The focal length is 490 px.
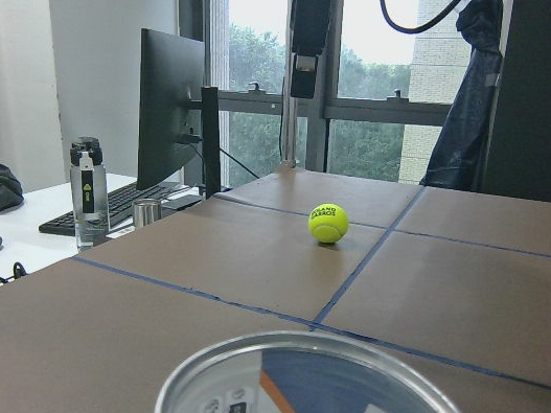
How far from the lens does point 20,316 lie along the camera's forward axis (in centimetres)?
56.3

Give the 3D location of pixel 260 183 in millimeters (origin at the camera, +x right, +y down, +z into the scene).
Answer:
(-37, -58, 1239)

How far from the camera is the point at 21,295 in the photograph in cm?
61.5

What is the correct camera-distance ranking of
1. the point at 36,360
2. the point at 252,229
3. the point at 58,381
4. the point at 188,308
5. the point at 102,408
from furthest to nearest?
the point at 252,229
the point at 188,308
the point at 36,360
the point at 58,381
the point at 102,408

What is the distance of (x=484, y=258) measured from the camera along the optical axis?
79.2 centimetres

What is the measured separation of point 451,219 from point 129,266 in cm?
64.4

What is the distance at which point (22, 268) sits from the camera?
2.364 ft

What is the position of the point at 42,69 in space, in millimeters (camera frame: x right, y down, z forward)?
(-1069, -628, 2237)

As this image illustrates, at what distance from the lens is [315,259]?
0.76m

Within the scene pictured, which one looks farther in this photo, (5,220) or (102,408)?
(5,220)

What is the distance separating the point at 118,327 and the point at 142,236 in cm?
30.7

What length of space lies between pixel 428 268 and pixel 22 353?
0.56m

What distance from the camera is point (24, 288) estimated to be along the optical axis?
0.63 metres

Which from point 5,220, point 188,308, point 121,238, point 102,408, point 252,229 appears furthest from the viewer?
point 5,220

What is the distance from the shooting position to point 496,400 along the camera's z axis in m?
0.45

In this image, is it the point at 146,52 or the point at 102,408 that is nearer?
the point at 102,408

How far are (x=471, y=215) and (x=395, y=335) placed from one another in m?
0.56

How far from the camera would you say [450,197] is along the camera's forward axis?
1.18 meters

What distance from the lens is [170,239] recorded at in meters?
0.83

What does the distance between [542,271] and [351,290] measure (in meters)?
0.32

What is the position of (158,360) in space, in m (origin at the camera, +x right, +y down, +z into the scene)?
(-0.120, 0.157, 0.492)

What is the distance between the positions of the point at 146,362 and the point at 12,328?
0.17 m
